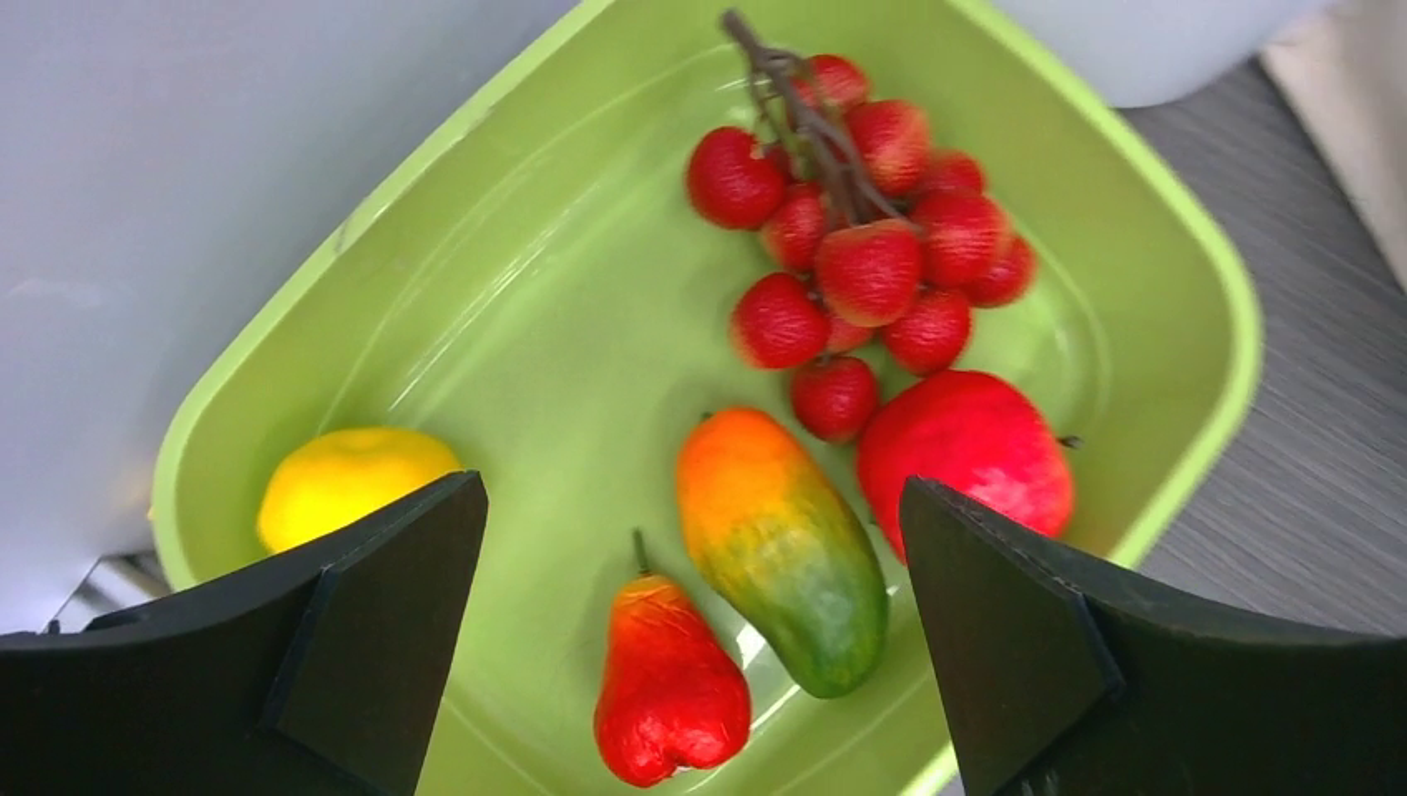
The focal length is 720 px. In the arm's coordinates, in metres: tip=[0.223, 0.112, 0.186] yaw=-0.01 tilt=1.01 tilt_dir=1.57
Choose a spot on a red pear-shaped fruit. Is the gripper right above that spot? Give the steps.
Red pear-shaped fruit: at (667, 689)
Spot straight below the gripper: (695, 492)
Error right in the picture ≈ -0.009 m
Error up in the picture ≈ -0.071 m
Picture right, in the arm's axes = (cos(yaw), sin(yaw)) = (cos(-0.01), sin(-0.01)) = (1.000, -0.010)
Picture up, in the arm's axes = (-sin(yaw), cos(yaw)) = (0.010, 1.000)
Move = error right * picture right + error up * picture up = -0.009 * (1.000, -0.010) + (-0.071) * (0.010, 1.000) = (-0.010, -0.071) m
Target = tip + move = (0.223, 0.112) + (-0.010, -0.071) = (0.213, 0.041) m
Length of the move = sqrt((-0.010)^2 + (-0.071)^2) = 0.072 m
Lined up (within 0.02 m)? 0.072 >= 0.02, so no
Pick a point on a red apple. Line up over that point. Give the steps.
Red apple: at (966, 465)
Spot straight below the gripper: (695, 492)
Error right in the picture ≈ 0.095 m
Error up in the picture ≈ 0.009 m
Picture right, in the arm's axes = (cos(yaw), sin(yaw)) = (cos(-0.01), sin(-0.01)) = (1.000, -0.010)
Picture up, in the arm's axes = (-sin(yaw), cos(yaw)) = (0.010, 1.000)
Move = error right * picture right + error up * picture up = 0.095 * (1.000, -0.010) + 0.009 * (0.010, 1.000) = (0.095, 0.008) m
Target = tip + move = (0.223, 0.112) + (0.095, 0.008) = (0.318, 0.120) m
Length of the move = sqrt(0.095^2 + 0.008^2) = 0.095 m
Lined up before the move (within 0.02 m)? 0.095 >= 0.02, so no
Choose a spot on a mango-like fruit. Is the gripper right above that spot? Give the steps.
Mango-like fruit: at (782, 548)
Spot straight below the gripper: (695, 492)
Error right in the picture ≈ 0.032 m
Error up in the picture ≈ -0.021 m
Picture right, in the arm's axes = (cos(yaw), sin(yaw)) = (cos(-0.01), sin(-0.01)) = (1.000, -0.010)
Picture up, in the arm's axes = (-sin(yaw), cos(yaw)) = (0.010, 1.000)
Move = error right * picture right + error up * picture up = 0.032 * (1.000, -0.010) + (-0.021) * (0.010, 1.000) = (0.032, -0.021) m
Target = tip + move = (0.223, 0.112) + (0.032, -0.021) = (0.255, 0.091) m
Length of the move = sqrt(0.032^2 + (-0.021)^2) = 0.038 m
Lined up (within 0.02 m)? 0.038 >= 0.02, so no
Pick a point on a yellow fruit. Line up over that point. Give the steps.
Yellow fruit: at (340, 481)
Spot straight below the gripper: (695, 492)
Error right in the picture ≈ -0.131 m
Error up in the picture ≈ 0.004 m
Picture right, in the arm's axes = (cos(yaw), sin(yaw)) = (cos(-0.01), sin(-0.01)) = (1.000, -0.010)
Picture up, in the arm's axes = (-sin(yaw), cos(yaw)) = (0.010, 1.000)
Move = error right * picture right + error up * picture up = -0.131 * (1.000, -0.010) + 0.004 * (0.010, 1.000) = (-0.131, 0.005) m
Target = tip + move = (0.223, 0.112) + (-0.131, 0.005) = (0.092, 0.117) m
Length of the move = sqrt((-0.131)^2 + 0.005^2) = 0.131 m
Lined up before the move (within 0.02 m)? 0.131 >= 0.02, so no
